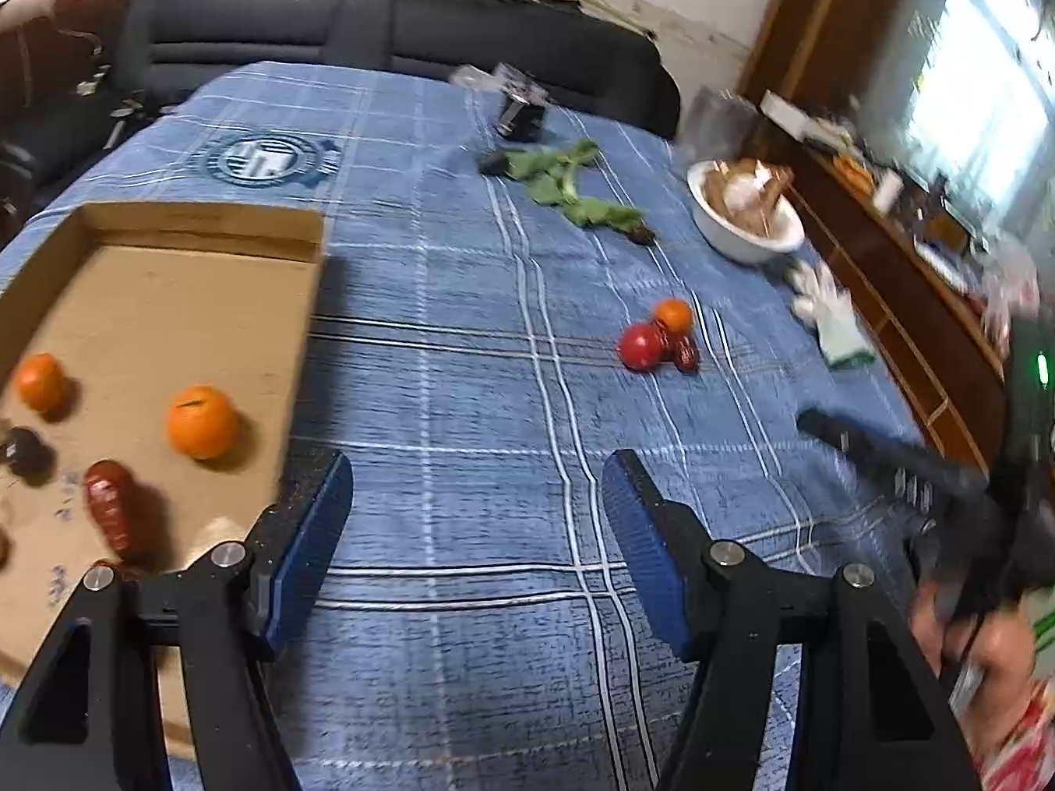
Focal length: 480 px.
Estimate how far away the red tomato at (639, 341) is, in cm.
32.3
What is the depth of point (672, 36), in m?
1.323
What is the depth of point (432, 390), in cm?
27.0
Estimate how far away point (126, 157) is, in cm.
36.0
